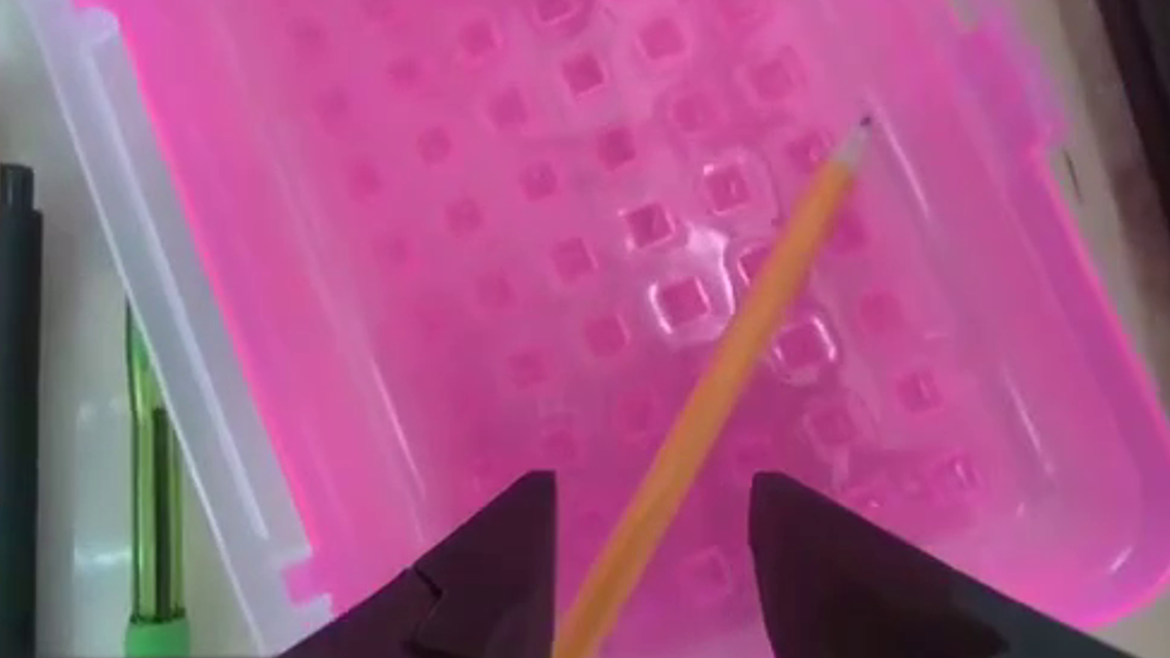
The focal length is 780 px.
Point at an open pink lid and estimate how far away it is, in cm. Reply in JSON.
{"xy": [628, 291], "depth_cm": 15.7}
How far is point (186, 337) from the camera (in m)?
0.13
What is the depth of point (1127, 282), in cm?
14.6
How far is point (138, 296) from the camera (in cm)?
12.8
